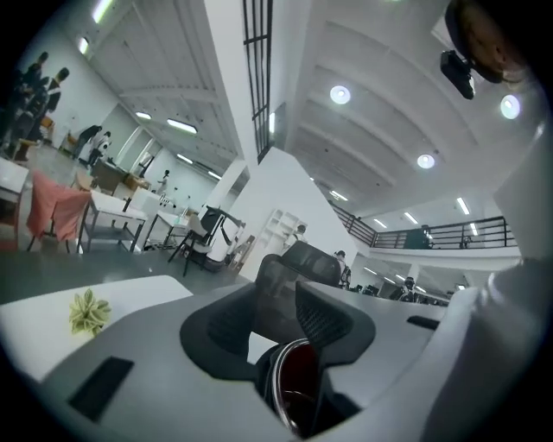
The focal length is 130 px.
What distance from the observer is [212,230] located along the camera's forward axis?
85.66 inches

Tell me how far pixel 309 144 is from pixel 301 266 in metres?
6.829

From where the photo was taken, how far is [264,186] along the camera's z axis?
12.405 feet

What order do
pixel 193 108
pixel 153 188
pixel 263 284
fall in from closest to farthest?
1. pixel 263 284
2. pixel 193 108
3. pixel 153 188

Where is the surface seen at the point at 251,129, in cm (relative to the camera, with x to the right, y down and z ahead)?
(-47.9, -182.1, 241.7)

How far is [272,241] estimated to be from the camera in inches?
133.80

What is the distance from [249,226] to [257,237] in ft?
1.228

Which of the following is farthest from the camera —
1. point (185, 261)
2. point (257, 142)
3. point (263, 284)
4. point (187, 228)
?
point (257, 142)

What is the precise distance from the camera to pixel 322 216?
370.2cm

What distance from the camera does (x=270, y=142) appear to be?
4.295 meters

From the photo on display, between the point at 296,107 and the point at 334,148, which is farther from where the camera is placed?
the point at 334,148

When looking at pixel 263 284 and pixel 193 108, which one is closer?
pixel 263 284

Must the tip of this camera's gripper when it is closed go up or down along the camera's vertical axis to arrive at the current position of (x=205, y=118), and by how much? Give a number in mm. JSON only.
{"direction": "up", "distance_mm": 2386}

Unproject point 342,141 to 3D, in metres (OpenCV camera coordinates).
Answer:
(3.012, -3.356, 4.918)

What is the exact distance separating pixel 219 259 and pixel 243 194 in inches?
81.65

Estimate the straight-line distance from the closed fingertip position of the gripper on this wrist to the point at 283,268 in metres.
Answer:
0.660

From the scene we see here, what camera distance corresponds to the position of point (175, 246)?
224.4 cm

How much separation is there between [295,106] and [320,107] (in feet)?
3.947

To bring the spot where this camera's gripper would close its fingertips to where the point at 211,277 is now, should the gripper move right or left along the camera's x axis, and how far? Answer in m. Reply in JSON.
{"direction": "left", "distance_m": 1.067}

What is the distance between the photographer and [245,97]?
1.647 meters

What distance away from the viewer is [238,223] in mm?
2470

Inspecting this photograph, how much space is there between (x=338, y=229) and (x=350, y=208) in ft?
19.725

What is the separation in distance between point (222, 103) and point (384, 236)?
23.465ft

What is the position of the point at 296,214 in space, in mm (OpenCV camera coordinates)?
(637, -76, 3643)

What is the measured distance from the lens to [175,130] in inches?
138.77

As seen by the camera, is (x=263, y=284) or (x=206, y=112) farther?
(x=206, y=112)

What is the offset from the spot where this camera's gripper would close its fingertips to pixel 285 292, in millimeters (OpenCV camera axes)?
(55, 363, 556)
